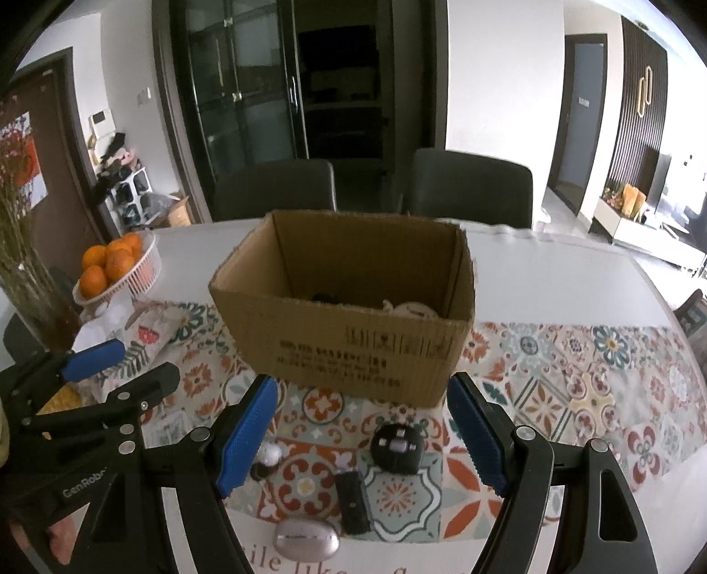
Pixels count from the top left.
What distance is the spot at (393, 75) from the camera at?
1178 millimetres
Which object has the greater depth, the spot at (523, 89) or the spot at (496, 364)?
The spot at (523, 89)
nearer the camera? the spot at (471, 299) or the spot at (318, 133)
The spot at (471, 299)
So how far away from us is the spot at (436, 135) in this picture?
1153 millimetres
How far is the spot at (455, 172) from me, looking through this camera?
694 millimetres
